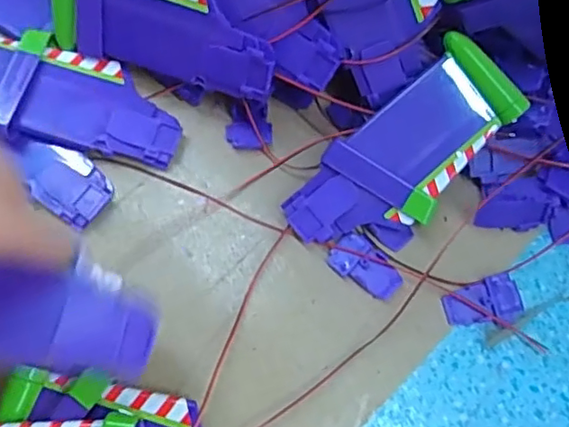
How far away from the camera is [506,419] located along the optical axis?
0.669 feet

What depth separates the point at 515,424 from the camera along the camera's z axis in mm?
204

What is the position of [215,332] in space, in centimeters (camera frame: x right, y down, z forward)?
(-2.5, 4.3, 21.1)

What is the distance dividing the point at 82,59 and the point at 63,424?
0.442 feet

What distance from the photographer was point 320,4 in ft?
0.651

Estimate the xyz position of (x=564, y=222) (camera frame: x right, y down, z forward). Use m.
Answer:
(0.105, 0.004, 0.221)

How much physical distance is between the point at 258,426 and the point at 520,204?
0.122 metres

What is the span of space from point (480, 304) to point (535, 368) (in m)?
0.029

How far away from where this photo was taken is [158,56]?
0.220m

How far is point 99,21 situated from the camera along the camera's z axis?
0.728ft

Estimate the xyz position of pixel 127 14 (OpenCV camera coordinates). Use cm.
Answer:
(-5.8, -7.3, 21.6)

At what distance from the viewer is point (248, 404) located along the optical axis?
204mm

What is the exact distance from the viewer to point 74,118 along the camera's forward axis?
8.92 inches

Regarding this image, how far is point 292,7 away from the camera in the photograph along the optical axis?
200mm

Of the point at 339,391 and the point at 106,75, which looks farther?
the point at 106,75

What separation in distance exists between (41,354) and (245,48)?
0.119 metres

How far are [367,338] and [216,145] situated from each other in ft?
0.308

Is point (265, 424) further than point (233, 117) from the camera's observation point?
No

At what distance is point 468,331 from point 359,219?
0.056m

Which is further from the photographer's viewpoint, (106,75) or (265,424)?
(106,75)

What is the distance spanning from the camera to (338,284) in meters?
0.217
